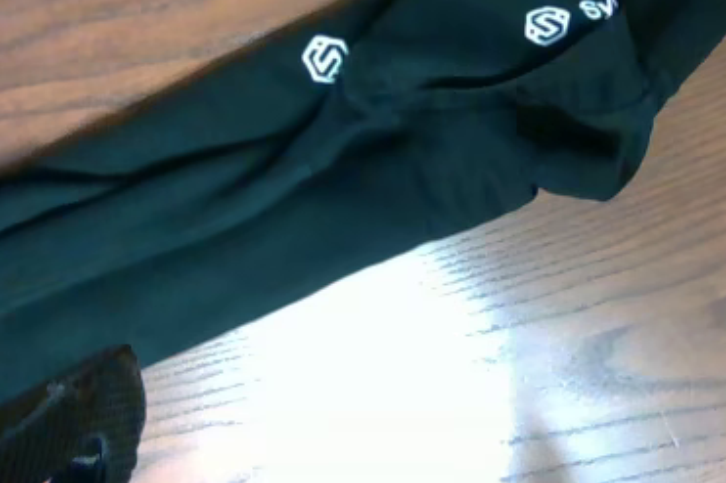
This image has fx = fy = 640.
**Question:** Euclidean distance, fingertips → the black garment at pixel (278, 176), in m?
**Answer:** The distance separating the black garment from the fingertips is 0.231 metres.

